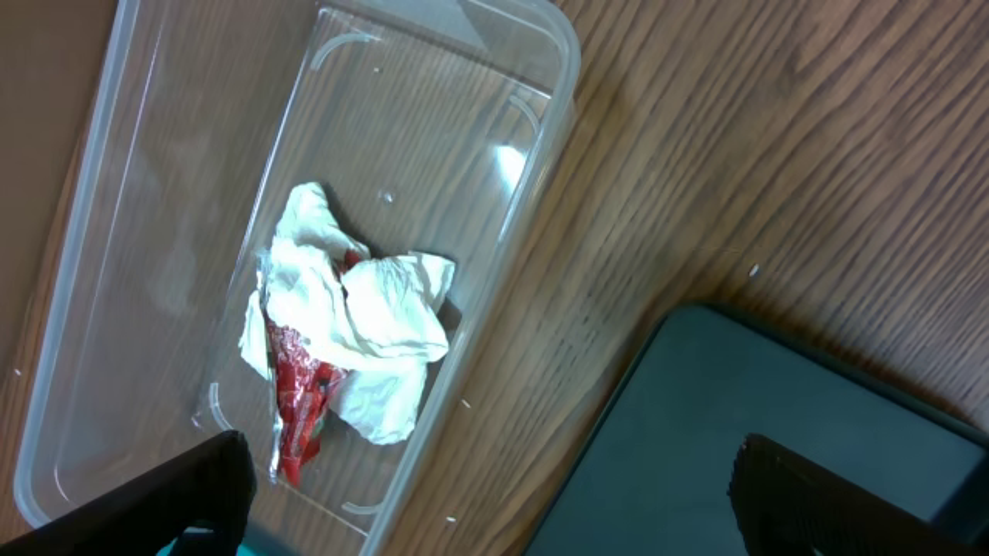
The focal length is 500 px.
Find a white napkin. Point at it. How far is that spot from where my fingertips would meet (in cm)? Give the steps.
Where the fingertips would meet: at (488, 459), depth ≈ 9.5 cm
White napkin: at (373, 332), depth ≈ 26.0 cm
Ahead = object depth - fingertip depth = 26.0 - 9.5 = 16.5 cm
Right of the fingertips ≈ -6.0 cm
Down from the fingertips ≈ -0.5 cm
Straight-line distance = √(ahead² + right² + down²) = √(16.5² + (-6.0)² + (-0.5)²) = 17.6 cm
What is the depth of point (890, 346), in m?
0.23
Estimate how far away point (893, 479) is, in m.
0.23
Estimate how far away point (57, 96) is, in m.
0.32
